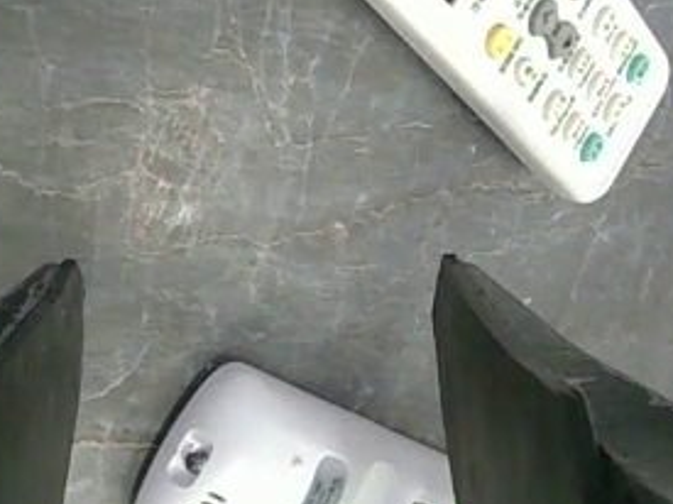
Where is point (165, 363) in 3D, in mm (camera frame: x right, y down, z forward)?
(-39, 25, 239)

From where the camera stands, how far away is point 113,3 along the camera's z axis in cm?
19.8

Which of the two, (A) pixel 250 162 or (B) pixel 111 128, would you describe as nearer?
(B) pixel 111 128

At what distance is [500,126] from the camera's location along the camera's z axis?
0.261 metres

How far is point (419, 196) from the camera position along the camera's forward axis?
0.277m

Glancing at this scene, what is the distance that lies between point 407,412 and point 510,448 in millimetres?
202

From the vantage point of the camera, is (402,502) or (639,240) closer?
(402,502)

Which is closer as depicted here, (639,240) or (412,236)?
(412,236)

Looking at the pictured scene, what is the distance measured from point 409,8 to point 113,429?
113mm

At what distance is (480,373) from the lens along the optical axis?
0.117m

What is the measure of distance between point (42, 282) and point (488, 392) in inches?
2.30

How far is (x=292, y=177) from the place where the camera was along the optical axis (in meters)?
0.245

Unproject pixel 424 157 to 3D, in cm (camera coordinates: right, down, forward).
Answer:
(2.2, -2.5, 27.2)

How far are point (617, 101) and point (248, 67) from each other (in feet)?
0.352

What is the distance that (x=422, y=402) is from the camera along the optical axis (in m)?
0.309

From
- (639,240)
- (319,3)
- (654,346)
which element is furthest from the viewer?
(654,346)

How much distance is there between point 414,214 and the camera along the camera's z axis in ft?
0.911

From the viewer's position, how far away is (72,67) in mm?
197

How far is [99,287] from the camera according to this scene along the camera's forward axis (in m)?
0.220

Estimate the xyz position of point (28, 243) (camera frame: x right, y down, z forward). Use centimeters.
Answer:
(-6.1, -0.2, 20.5)

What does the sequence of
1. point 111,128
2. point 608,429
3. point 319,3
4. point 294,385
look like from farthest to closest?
point 294,385, point 319,3, point 111,128, point 608,429

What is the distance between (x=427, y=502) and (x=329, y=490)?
44mm

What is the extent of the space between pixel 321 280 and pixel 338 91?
0.048 meters
